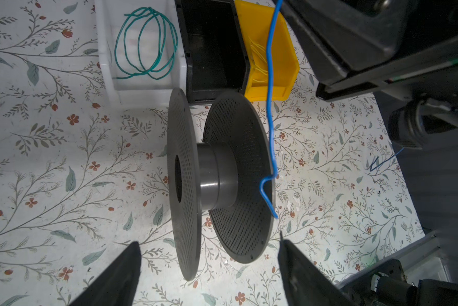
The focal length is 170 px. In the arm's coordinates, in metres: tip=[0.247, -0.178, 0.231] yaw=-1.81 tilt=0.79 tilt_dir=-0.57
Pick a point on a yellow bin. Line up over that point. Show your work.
Yellow bin: at (253, 15)
Going straight down, the gripper lands at: (191, 238)
Offset right in the picture: about 0.152 m
Offset up in the picture: about 0.387 m
Picture right, in the arm's axes = (cos(yaw), sin(yaw)) = (cos(-1.81), sin(-1.81)) = (-0.237, -0.972)
Picture up, in the arm's axes = (-sin(yaw), cos(yaw)) = (0.972, -0.237)
Move = offset right * picture right + offset up * picture up = 0.152 * (-0.237, -0.972) + 0.387 * (0.972, -0.237) = (0.340, -0.239) m
Goal = tip + move = (0.247, -0.178) + (0.340, -0.239) = (0.587, -0.417) m
Distance to move = sqrt(0.340^2 + (-0.239)^2) = 0.416 m
Lined up before the move (within 0.02 m)? 0.416 >= 0.02, so no
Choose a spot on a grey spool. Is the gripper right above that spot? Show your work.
Grey spool: at (217, 170)
Going straight down, the gripper lands at: (191, 238)
Offset right in the picture: about 0.031 m
Offset up in the picture: about 0.053 m
Picture right, in the arm's axes = (cos(yaw), sin(yaw)) = (cos(-1.81), sin(-1.81)) = (-0.237, -0.972)
Picture up, in the arm's axes = (-sin(yaw), cos(yaw)) = (0.972, -0.237)
Move = offset right * picture right + offset up * picture up = 0.031 * (-0.237, -0.972) + 0.053 * (0.972, -0.237) = (0.044, -0.043) m
Goal = tip + move = (0.247, -0.178) + (0.044, -0.043) = (0.291, -0.221) m
Distance to move = sqrt(0.044^2 + (-0.043)^2) = 0.062 m
Lined up (within 0.02 m)? 0.062 >= 0.02, so no
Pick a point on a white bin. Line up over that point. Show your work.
White bin: at (140, 91)
Going straight down, the gripper lands at: (191, 238)
Offset right in the picture: about -0.059 m
Offset up in the picture: about 0.185 m
Picture right, in the arm's axes = (cos(yaw), sin(yaw)) = (cos(-1.81), sin(-1.81)) = (-0.237, -0.972)
Picture up, in the arm's axes = (-sin(yaw), cos(yaw)) = (0.972, -0.237)
Move = offset right * picture right + offset up * picture up = -0.059 * (-0.237, -0.972) + 0.185 * (0.972, -0.237) = (0.194, 0.014) m
Goal = tip + move = (0.247, -0.178) + (0.194, 0.014) = (0.441, -0.164) m
Distance to move = sqrt(0.194^2 + 0.014^2) = 0.195 m
Lined up before the move (within 0.02 m)? 0.195 >= 0.02, so no
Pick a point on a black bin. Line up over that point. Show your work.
Black bin: at (217, 60)
Going straight down, the gripper lands at: (191, 238)
Offset right in the picture: about 0.091 m
Offset up in the picture: about 0.314 m
Picture right, in the arm's axes = (cos(yaw), sin(yaw)) = (cos(-1.81), sin(-1.81)) = (-0.237, -0.972)
Picture up, in the arm's axes = (-sin(yaw), cos(yaw)) = (0.972, -0.237)
Move = offset right * picture right + offset up * picture up = 0.091 * (-0.237, -0.972) + 0.314 * (0.972, -0.237) = (0.284, -0.163) m
Goal = tip + move = (0.247, -0.178) + (0.284, -0.163) = (0.531, -0.341) m
Distance to move = sqrt(0.284^2 + (-0.163)^2) = 0.327 m
Lined up before the move (within 0.02 m)? 0.327 >= 0.02, so no
